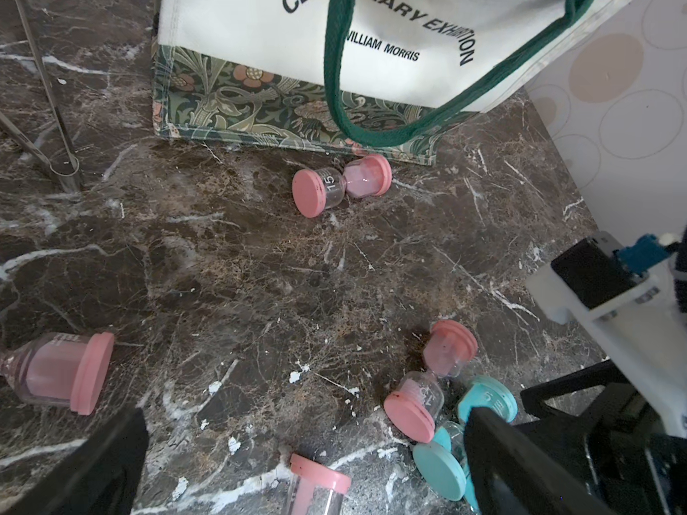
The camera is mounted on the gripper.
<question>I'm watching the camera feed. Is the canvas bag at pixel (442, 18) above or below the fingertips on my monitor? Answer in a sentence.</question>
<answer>In the picture, the canvas bag at pixel (442, 18) is above the fingertips.</answer>
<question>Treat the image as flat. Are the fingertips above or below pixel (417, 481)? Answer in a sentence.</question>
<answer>The fingertips appear above pixel (417, 481) in the image.</answer>
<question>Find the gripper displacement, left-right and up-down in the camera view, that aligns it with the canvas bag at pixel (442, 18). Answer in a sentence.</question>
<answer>Adjust 9.6 cm to the right and 11.1 cm up.</answer>
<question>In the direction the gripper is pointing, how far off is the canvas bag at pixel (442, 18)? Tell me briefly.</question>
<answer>About 20.9 cm.</answer>
